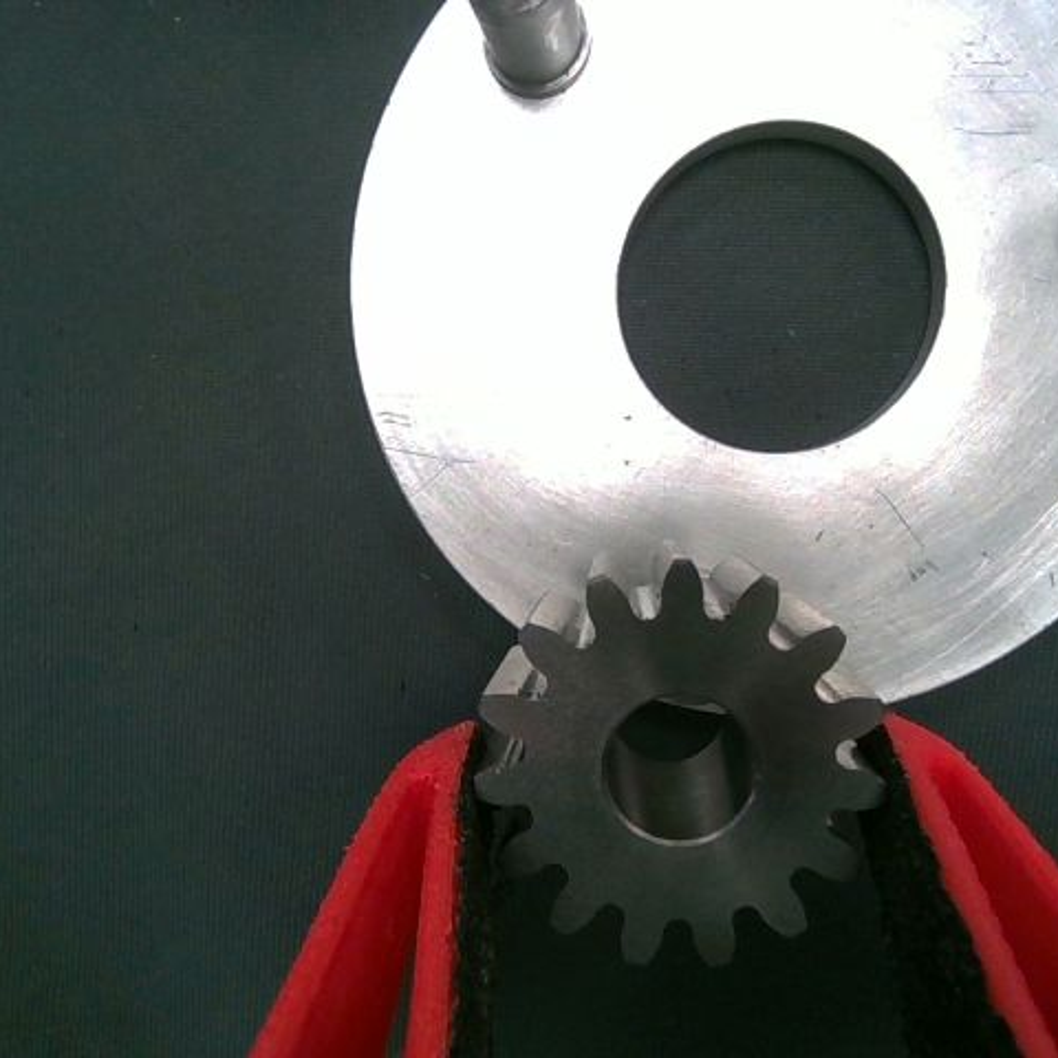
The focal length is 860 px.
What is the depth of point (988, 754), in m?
0.14
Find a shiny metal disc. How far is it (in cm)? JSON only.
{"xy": [948, 527], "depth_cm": 13.6}
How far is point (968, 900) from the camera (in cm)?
6.9
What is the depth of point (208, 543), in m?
0.15
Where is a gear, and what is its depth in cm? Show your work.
Pixel: (644, 695)
Edge pixels: (488, 753), (863, 763)
Size in the image = √((863 − 488)² + (763 − 753)²) = 375 px
Actual size ≈ 3.8 cm
Depth = focal length × actual size ÷ size in the image = 860 × 3.8 ÷ 375 = 8.7 cm
